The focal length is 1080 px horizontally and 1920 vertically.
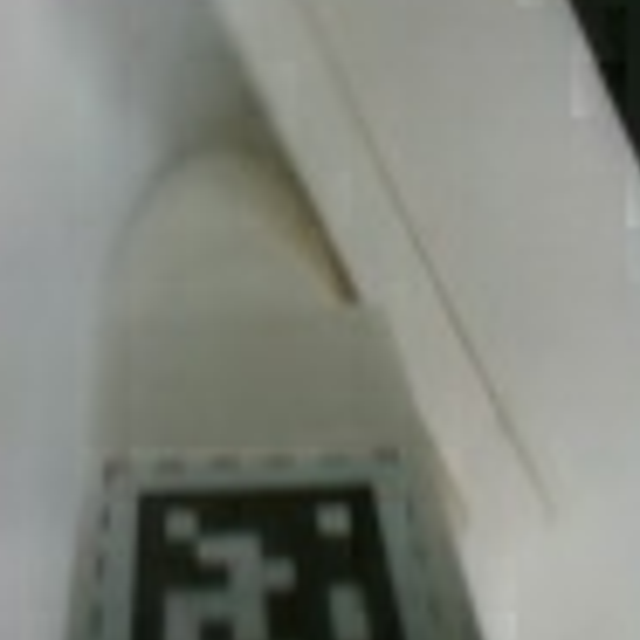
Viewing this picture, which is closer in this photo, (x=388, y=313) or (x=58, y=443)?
(x=388, y=313)

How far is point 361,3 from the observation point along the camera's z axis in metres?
0.11

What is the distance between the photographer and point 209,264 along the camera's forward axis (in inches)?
4.79

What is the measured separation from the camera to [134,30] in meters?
0.13

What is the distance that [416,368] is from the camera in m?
0.12

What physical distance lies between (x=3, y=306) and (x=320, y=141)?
0.157 ft

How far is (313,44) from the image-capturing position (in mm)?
113

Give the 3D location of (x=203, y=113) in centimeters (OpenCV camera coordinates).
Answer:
(-1.5, -1.5, 13.8)

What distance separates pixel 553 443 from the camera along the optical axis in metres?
0.13

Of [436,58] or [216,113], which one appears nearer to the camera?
[436,58]

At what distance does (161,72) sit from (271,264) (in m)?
0.03

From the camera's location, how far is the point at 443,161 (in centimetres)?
11.8

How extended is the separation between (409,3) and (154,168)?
1.55 inches

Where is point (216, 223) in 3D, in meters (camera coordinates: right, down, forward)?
(-0.012, -0.006, 0.127)

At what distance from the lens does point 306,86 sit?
0.374 ft

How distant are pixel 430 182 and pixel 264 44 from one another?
2.0cm

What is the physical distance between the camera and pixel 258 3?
0.11 metres

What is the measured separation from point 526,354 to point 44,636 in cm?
6.9

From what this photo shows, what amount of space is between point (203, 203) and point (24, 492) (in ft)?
0.12

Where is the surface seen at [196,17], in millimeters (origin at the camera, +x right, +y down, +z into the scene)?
(-15, -21, 135)
